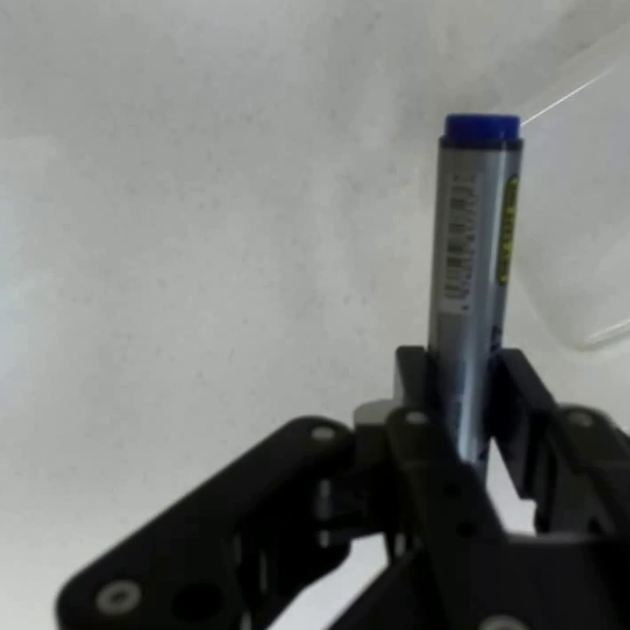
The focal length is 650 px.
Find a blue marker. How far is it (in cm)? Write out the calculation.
Position in the image: (475, 227)
Opposite edges: (431, 289), (505, 296)
Span in the image = √((505 − 431)² + (296 − 289)²) = 74 px
Physical span ≈ 1.7 cm
Distance from the camera = focal length × physical span ÷ span in the image = 650 × 1.7 ÷ 74 = 14.9 cm
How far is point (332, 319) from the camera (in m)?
0.331
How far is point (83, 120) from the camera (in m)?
0.337
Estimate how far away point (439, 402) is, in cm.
15.7
